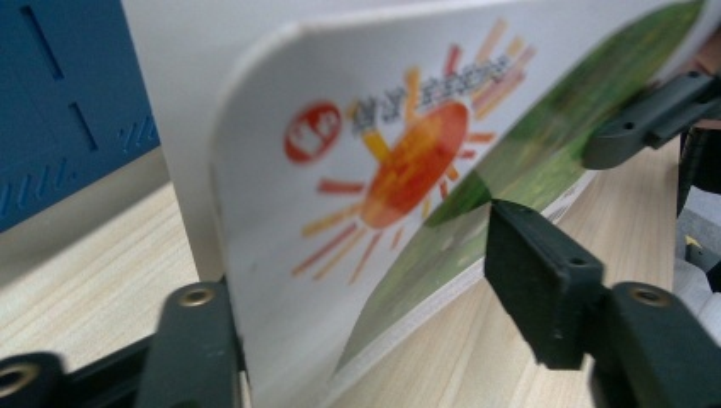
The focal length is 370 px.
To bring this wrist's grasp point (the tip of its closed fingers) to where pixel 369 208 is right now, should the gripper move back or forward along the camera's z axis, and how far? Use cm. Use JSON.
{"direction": "back", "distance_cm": 4.6}

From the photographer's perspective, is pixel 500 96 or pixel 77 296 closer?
pixel 500 96

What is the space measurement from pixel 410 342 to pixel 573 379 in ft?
0.250

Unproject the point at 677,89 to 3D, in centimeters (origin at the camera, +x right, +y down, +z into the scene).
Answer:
(10.8, -3.9, 12.5)

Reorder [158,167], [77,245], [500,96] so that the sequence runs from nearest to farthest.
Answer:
[500,96]
[77,245]
[158,167]

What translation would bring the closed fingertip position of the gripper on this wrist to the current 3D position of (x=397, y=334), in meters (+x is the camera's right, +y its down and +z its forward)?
(0.005, 0.043, 0.031)

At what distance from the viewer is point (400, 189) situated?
0.230 ft

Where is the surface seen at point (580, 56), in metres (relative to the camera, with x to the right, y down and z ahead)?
(0.060, -0.040, 0.100)

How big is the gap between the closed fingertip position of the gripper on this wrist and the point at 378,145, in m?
0.058

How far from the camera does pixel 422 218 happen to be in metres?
0.083

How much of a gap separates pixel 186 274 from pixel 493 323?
0.137 metres

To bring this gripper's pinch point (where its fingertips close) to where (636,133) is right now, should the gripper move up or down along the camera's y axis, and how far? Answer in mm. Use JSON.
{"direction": "up", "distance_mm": 32}

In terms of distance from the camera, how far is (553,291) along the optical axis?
0.070m

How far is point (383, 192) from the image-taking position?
67mm

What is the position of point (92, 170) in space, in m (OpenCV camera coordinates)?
(-0.119, -0.015, 0.163)

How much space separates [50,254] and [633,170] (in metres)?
0.358

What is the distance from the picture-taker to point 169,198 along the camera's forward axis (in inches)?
6.77

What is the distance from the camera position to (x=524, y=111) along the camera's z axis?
0.314 feet

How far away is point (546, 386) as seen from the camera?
15.7 cm

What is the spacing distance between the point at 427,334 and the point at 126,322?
0.390 ft

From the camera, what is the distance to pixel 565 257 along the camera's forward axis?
7.2 centimetres

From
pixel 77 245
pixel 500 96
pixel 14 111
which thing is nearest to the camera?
pixel 500 96

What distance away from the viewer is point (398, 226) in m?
0.079

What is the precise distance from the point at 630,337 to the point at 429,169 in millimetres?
42

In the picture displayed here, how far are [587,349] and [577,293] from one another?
0.040 ft

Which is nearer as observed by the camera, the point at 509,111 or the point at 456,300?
the point at 509,111

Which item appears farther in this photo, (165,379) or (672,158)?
(672,158)
